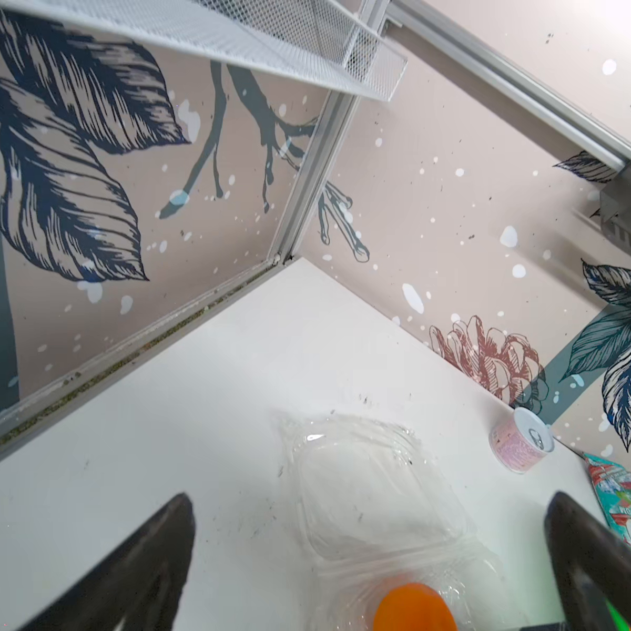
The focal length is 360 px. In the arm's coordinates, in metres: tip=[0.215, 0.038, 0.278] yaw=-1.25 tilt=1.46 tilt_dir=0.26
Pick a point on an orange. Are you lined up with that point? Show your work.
Orange: pixel (414, 608)
Spot straight below the gripper: below the picture
Offset right in the picture ~ 0.162 m
Offset up in the picture ~ 0.065 m
Picture right, in the arm's axes = (cos(yaw), sin(yaw)) = (cos(-1.25), sin(-1.25)) = (0.315, -0.949)
Picture up, in the arm's axes = (-sin(yaw), cos(yaw)) = (0.949, 0.315)
Move = offset right * picture right + offset up * picture up = 0.162 * (0.315, -0.949) + 0.065 * (0.949, 0.315) = (0.113, -0.133) m
Goal = tip + move = (0.215, 0.038) + (0.113, -0.133) = (0.328, -0.095) m
Length of the move = sqrt(0.113**2 + (-0.133)**2) = 0.175 m
Lined up (within 0.02 m)? 0.175 >= 0.02, so no
